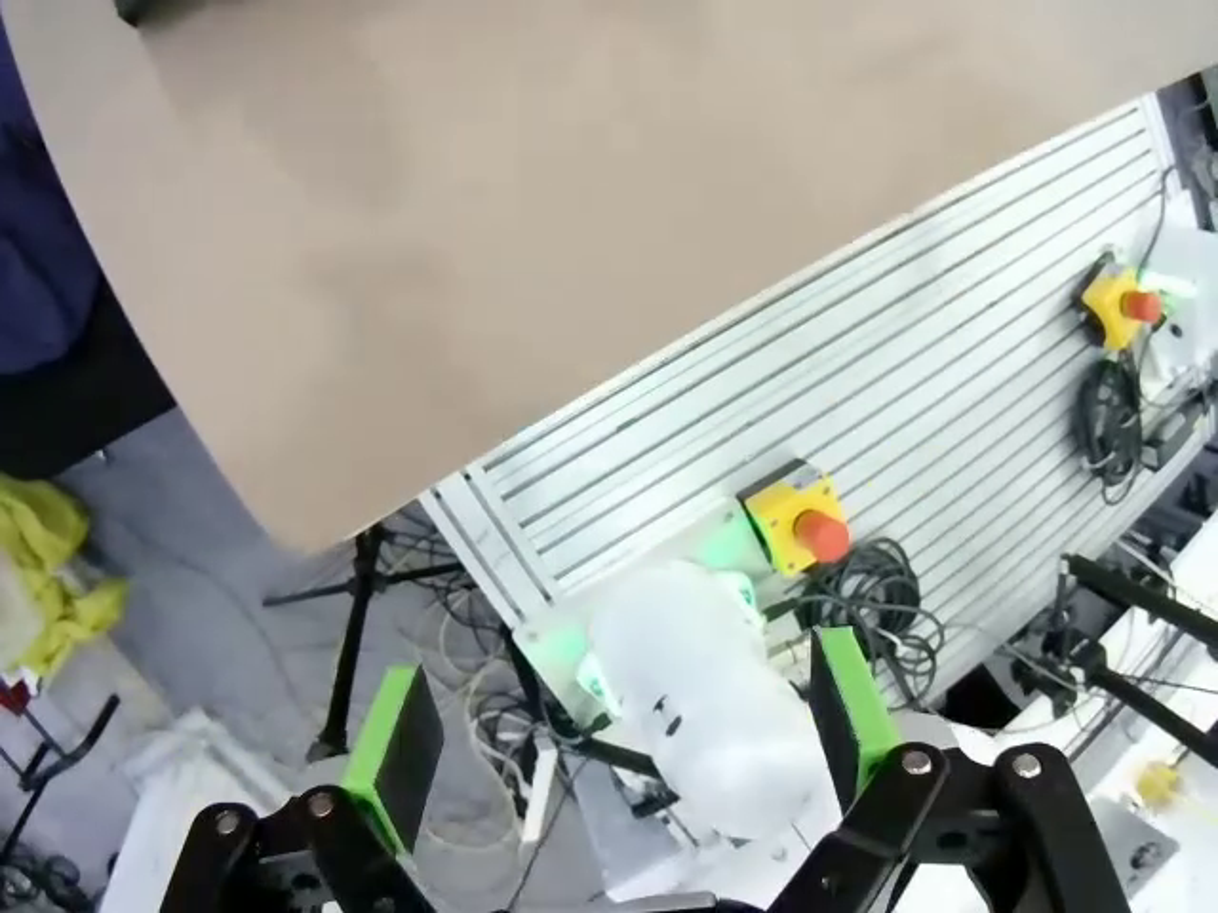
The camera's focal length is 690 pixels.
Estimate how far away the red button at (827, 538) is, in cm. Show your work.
Physical span ~ 5.1 cm
Edge pixels: (802, 514), (844, 555)
Span in the image = sqrt((844 - 802)**2 + (555 - 514)**2) = 59 px
Depth = focal length * physical span / span in the image = 690 * 5.1 / 59 = 59.6 cm
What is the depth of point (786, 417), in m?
0.633
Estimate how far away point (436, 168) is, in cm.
36.9
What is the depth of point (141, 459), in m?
1.179
